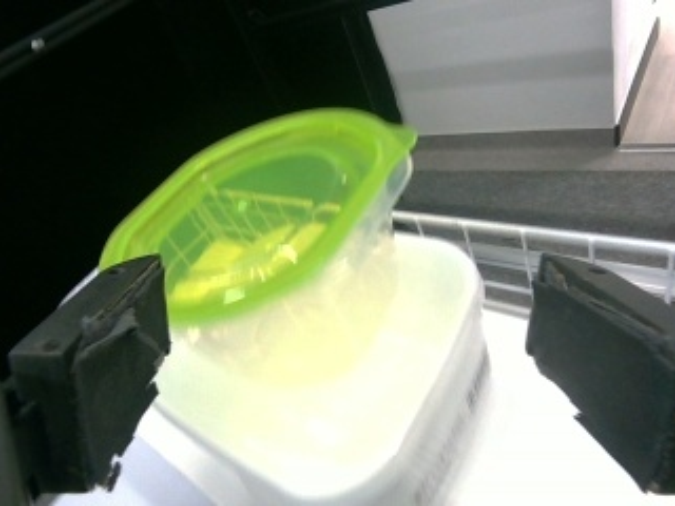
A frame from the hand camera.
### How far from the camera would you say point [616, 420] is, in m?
I'd say 0.078 m.

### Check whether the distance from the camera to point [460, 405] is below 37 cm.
yes

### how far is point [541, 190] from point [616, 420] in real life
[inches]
Around 62.5 in, point to point.

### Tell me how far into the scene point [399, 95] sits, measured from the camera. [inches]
Point [399, 95] sits about 71.5 in away.

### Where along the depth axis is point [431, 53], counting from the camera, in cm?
161.6 cm or so.

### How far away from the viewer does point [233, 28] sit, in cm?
127.8 cm.

